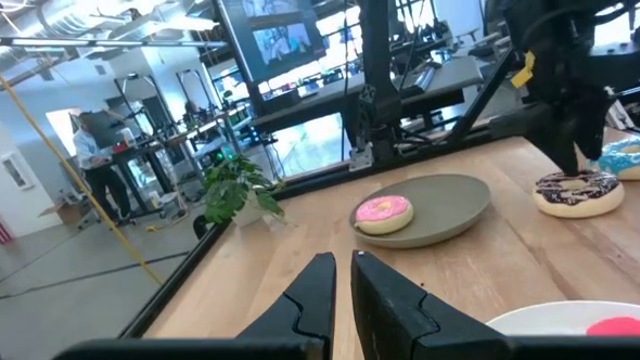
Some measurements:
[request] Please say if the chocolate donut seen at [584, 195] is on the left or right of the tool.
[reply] right
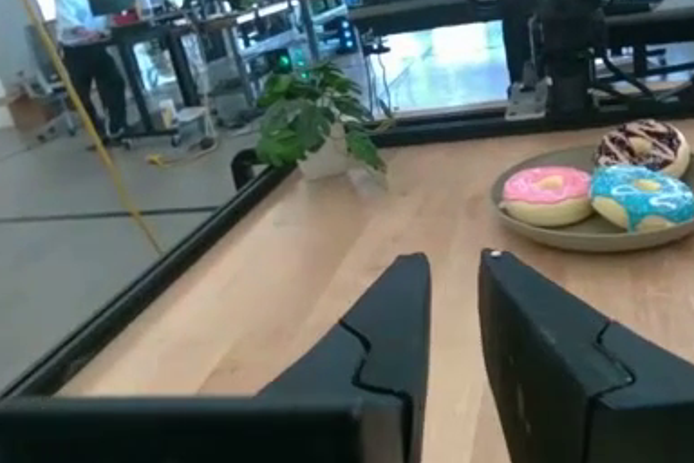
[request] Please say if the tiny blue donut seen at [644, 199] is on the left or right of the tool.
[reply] right
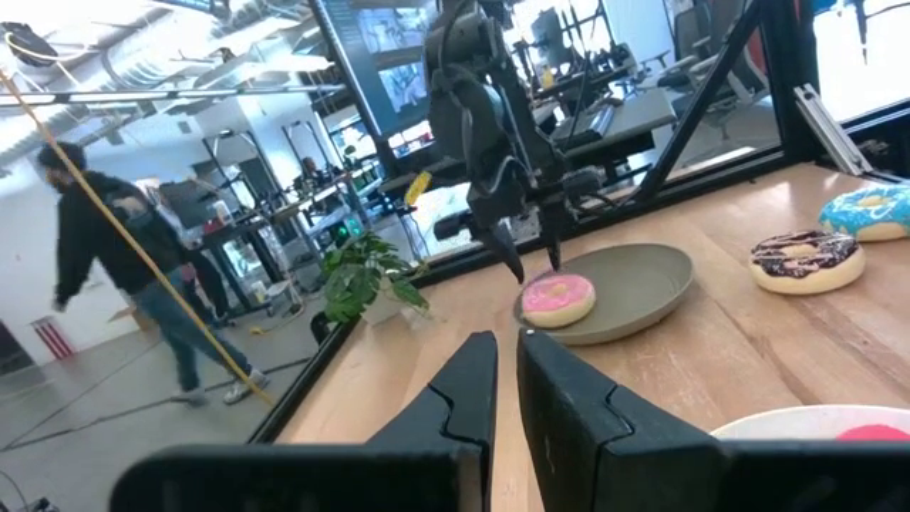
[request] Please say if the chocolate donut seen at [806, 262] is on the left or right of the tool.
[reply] right
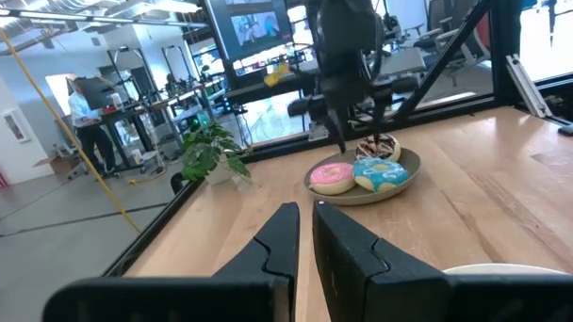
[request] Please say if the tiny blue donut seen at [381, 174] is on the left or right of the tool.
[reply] right
